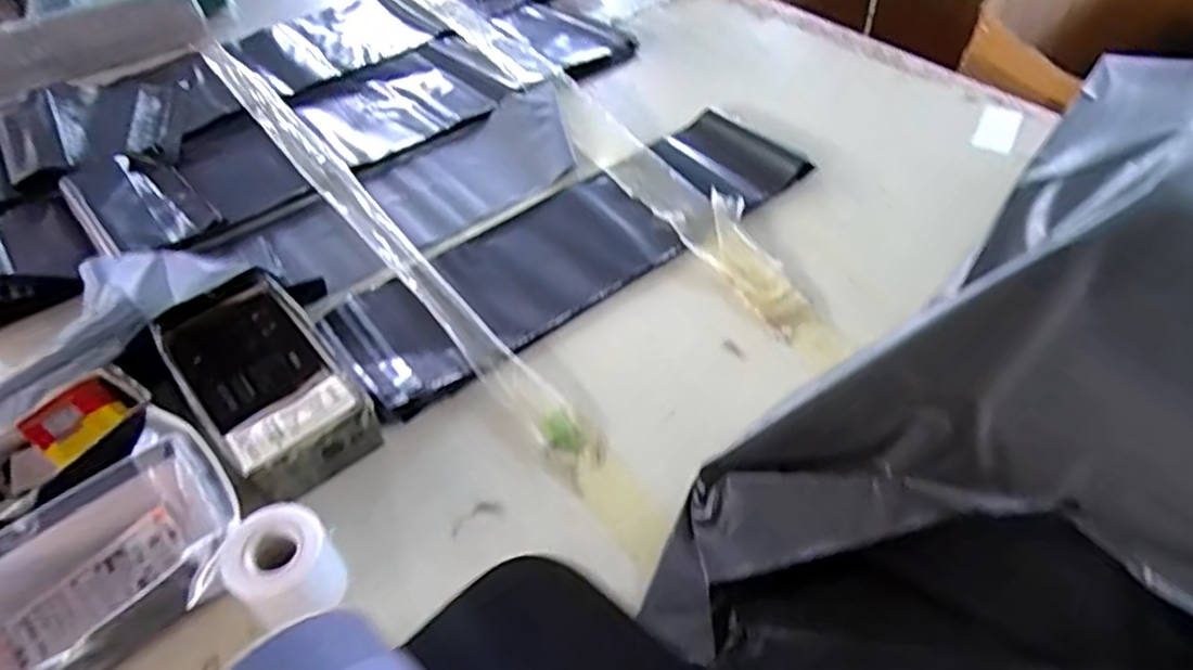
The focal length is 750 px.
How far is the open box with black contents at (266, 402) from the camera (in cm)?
63.3
